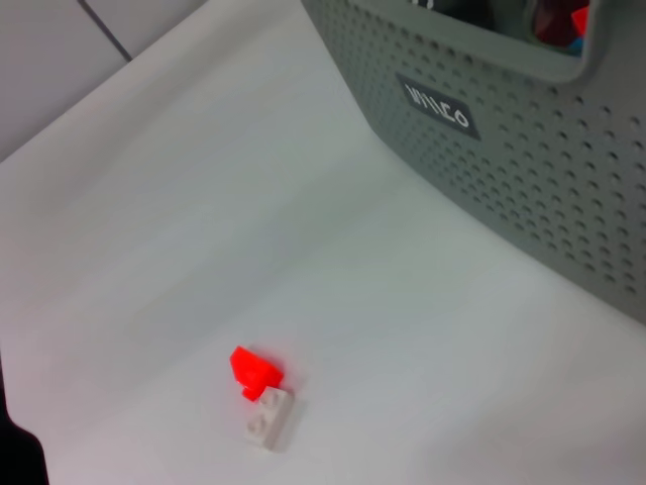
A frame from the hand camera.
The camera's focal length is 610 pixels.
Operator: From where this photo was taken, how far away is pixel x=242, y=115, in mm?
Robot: 557 millimetres
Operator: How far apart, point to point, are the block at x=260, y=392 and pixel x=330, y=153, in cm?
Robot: 19.7 centimetres
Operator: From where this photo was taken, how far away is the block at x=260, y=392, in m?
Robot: 0.356 metres
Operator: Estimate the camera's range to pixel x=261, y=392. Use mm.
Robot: 357 millimetres
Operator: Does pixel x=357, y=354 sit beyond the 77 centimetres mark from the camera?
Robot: no
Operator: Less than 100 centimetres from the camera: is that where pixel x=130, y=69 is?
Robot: yes
